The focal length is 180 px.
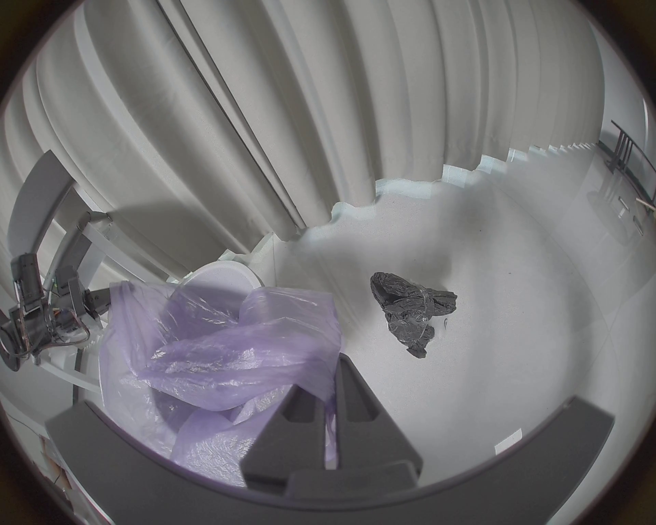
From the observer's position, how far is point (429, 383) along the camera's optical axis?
0.817 feet

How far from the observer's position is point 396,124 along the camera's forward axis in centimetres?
36.7

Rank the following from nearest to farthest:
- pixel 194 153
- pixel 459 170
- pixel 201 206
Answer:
pixel 194 153, pixel 201 206, pixel 459 170

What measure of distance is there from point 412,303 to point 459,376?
0.203 m

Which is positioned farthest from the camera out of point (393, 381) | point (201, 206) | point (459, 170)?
point (459, 170)

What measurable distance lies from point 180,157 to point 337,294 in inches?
19.66

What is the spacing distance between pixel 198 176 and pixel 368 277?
0.490 meters

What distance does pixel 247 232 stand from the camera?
52.4 centimetres

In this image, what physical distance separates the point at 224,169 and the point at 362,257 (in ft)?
1.394

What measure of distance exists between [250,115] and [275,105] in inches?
2.06

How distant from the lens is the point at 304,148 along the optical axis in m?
0.358

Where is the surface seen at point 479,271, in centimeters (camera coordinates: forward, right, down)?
(32.2, 34.3, 1.9)

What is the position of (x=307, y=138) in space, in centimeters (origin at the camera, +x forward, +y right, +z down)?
(35.9, -4.7, -29.2)

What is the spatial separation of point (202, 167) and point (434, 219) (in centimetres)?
62.8

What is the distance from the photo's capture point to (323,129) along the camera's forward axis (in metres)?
0.356

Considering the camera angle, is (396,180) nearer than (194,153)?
No

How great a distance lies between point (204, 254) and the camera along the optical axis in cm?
55.6

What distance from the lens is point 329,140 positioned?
37.8cm

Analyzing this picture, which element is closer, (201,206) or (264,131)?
(264,131)

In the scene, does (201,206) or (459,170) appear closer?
(201,206)

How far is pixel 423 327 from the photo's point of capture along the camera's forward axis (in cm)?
22.6

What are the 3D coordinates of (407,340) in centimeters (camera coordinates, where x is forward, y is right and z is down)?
(23.6, 11.9, 11.4)

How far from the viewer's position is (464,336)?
0.884ft
